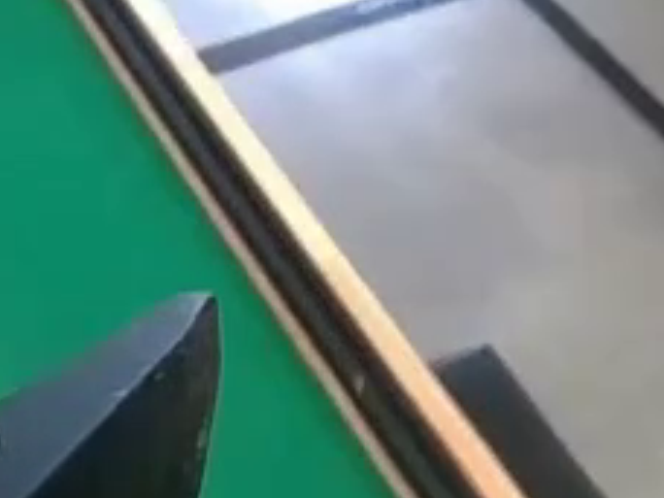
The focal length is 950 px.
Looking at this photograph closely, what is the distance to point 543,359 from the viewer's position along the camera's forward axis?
4.794ft

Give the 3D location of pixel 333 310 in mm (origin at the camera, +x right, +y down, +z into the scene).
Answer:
(2, 30, 479)

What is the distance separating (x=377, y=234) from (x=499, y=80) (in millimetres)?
474

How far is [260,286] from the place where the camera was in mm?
490

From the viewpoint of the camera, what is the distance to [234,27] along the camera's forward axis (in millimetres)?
1871

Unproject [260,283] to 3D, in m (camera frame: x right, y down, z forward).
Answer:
(-0.035, 0.017, 0.491)

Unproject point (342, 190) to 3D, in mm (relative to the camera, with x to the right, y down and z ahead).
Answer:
(20, -102, 1635)

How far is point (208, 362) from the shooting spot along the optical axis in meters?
0.10

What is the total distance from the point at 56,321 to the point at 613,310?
121.3 cm

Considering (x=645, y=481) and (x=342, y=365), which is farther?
(x=645, y=481)

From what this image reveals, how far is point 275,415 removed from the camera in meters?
0.45

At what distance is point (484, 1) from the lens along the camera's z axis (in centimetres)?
198.5

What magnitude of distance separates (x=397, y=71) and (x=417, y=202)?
32.7 cm

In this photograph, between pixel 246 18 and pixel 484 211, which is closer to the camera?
pixel 484 211

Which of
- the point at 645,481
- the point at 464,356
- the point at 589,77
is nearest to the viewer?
the point at 464,356

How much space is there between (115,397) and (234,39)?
1.83 meters

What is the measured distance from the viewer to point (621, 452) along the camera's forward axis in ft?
4.52

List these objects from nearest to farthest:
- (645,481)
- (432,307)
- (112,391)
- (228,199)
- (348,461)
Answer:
(112,391) → (348,461) → (228,199) → (645,481) → (432,307)

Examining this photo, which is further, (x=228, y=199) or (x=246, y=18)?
(x=246, y=18)

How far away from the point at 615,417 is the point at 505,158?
20.79 inches

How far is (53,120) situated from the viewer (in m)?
0.55

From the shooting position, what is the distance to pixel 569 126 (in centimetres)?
177.5

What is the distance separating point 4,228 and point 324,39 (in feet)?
4.71
